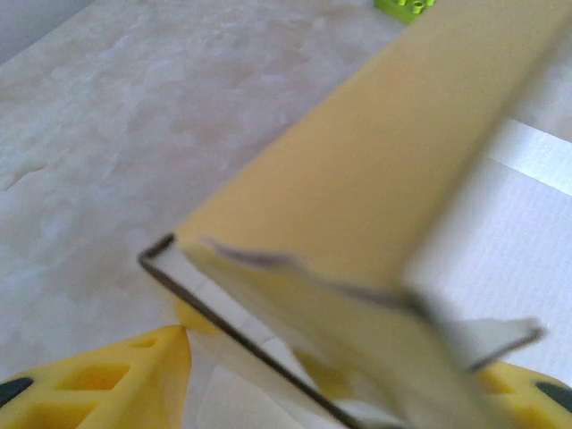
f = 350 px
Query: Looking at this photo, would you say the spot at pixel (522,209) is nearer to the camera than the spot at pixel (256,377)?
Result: no
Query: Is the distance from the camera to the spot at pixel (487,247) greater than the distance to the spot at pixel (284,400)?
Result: yes
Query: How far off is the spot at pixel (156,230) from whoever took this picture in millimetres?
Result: The spot at pixel (156,230) sits about 206 mm away.
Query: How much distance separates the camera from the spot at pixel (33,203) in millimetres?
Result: 220 mm or so.
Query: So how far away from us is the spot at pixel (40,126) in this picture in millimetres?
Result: Depth: 254 mm.
